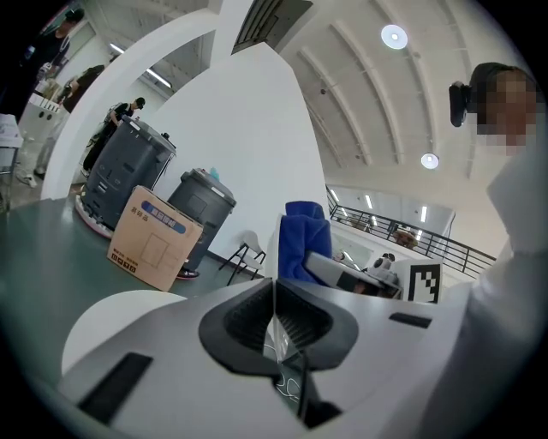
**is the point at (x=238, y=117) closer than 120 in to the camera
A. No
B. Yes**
B

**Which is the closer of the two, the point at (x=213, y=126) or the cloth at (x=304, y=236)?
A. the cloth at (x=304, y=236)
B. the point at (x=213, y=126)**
A

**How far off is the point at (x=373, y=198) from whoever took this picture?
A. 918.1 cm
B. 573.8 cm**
B

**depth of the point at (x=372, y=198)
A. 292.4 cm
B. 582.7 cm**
B

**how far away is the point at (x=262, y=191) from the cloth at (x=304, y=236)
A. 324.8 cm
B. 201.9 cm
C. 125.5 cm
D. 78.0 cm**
B

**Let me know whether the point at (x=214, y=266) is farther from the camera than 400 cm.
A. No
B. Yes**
A

